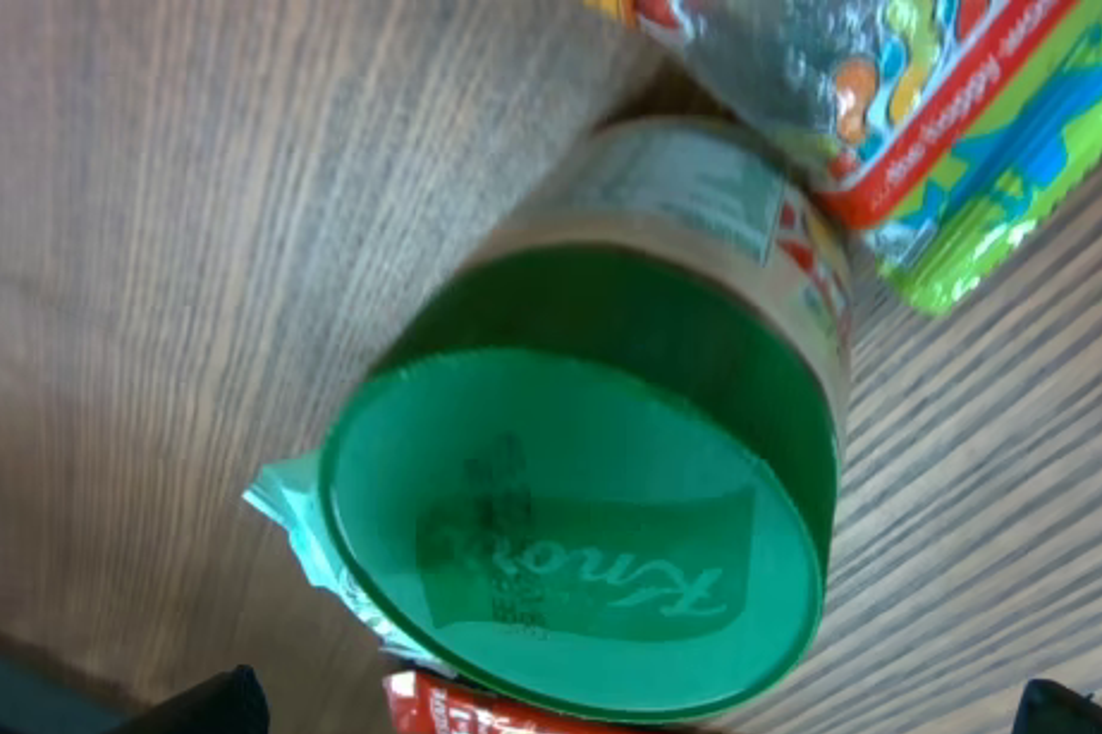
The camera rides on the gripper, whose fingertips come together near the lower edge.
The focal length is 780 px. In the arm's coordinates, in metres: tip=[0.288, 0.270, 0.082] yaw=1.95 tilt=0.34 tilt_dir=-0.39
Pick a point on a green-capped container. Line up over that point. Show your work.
Green-capped container: at (579, 465)
Where the gripper would land: (654, 650)
Gap right in the image ≈ -0.009 m
Gap up in the image ≈ 0.029 m
Image right, in the arm's axes = (cos(yaw), sin(yaw)) = (cos(1.95), sin(1.95)) = (-0.370, 0.929)
Image up, in the arm's axes = (-sin(yaw), cos(yaw)) = (-0.929, -0.370)
Move = gap right × image right + gap up × image up = -0.009 × (-0.370, 0.929) + 0.029 × (-0.929, -0.370) = (-0.024, -0.019) m
Goal = tip + move = (0.288, 0.270) + (-0.024, -0.019) = (0.264, 0.251) m
Length of the move = √((-0.024)² + (-0.019)²) = 0.031 m
Lined up to begin with (within 0.02 m)? 0.031 ≥ 0.02, so no
